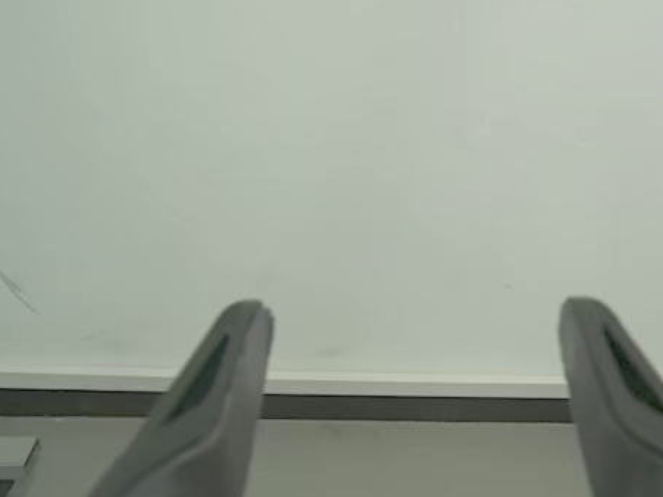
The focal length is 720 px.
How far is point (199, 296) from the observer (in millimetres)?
822

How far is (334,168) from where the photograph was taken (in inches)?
29.43

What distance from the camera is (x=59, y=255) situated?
80.0cm

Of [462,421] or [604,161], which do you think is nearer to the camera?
[604,161]

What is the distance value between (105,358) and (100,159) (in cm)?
24.8

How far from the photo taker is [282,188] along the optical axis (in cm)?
76.0

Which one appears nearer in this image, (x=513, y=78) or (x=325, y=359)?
(x=513, y=78)

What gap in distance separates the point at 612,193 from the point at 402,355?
1.006 feet

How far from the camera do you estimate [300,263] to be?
2.624ft

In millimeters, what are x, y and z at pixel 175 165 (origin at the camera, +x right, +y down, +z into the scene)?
(-157, -85, 750)

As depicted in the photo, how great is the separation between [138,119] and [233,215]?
0.439ft

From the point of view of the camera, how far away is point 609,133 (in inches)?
28.39

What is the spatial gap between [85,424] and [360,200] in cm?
43.5

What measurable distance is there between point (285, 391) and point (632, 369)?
0.80m

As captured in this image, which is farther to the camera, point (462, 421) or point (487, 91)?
point (462, 421)

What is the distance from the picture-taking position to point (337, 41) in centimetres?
68.8

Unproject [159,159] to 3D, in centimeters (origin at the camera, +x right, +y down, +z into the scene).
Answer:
(-17.3, -9.0, 74.8)

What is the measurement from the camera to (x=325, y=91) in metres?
0.71

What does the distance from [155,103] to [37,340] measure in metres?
0.33

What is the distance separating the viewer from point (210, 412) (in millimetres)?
89

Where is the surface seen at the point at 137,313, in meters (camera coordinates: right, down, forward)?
(-0.218, 0.075, 0.835)
